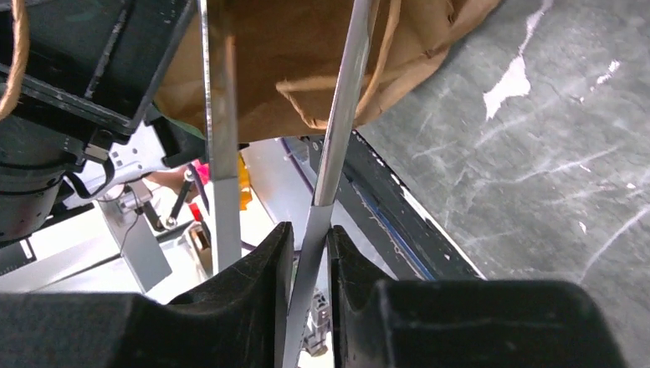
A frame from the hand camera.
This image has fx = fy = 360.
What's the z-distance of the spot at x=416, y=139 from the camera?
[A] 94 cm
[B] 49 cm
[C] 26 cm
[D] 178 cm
C
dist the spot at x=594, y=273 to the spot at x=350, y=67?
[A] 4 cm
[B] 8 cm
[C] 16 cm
C
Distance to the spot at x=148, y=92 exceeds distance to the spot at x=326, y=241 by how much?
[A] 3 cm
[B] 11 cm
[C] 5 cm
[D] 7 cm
C
